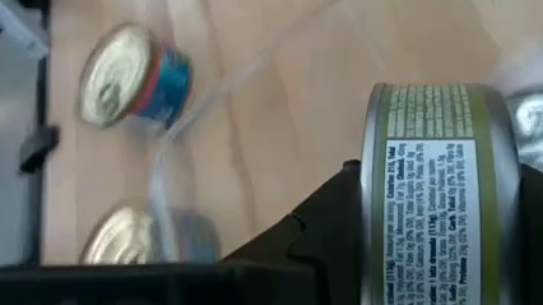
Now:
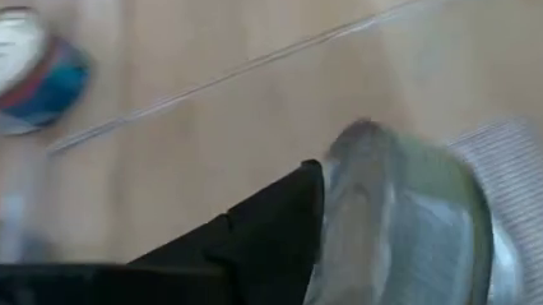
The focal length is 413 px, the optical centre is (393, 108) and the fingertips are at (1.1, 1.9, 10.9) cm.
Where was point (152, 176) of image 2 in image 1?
[262, 142]
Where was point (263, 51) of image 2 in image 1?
out of view
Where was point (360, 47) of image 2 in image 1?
out of view
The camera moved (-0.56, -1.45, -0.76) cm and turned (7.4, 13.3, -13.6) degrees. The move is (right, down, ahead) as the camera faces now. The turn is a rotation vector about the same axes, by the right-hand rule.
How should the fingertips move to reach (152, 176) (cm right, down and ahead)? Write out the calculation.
Match in image 1: (262, 142)
Lens distortion: small
Without the rotation = (262, 142) rotated by (-7.4, -13.3, 13.6) degrees = (132, 155)
Disparity in y = 155 - 176 = -21 px
Pixels from centre = 155 - 108 = 47 px
Depth = (focal length * move down - pixels from centre * move ahead) / disparity = (413 * (-1.45) - 47 * (-0.76)) / (-21) = (-598.85 - (-35.72)) / (-21) = -563.13 / (-21) = 26.8 cm
Right of the camera: about -15.8 cm
Down from the camera: about 4.5 cm
Offset = (right, down, depth) - fingertips = (-15.8, 4.5, 26.8) - (1.1, 1.9, 10.9) = (-16.9, 2.6, 15.9) cm
Between the fingers? no
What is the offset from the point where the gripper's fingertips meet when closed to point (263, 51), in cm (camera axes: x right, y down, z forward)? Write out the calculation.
Match in image 1: out of view, so can't triangulate
Estimated depth: about 29.2 cm
Right of the camera = (x - centre x) * depth / focal length = (263 - 393) * 29.2 / 413 = -9.2 cm
Down from the camera = (y - centre y) * depth / focal length = (51 - 108) * 29.2 / 413 = -4.0 cm
Offset = (right, down, depth) - fingertips = (-9.2, -4.0, 29.2) - (1.1, 1.9, 10.9) = (-10.3, -5.9, 18.3) cm
Between the fingers? no
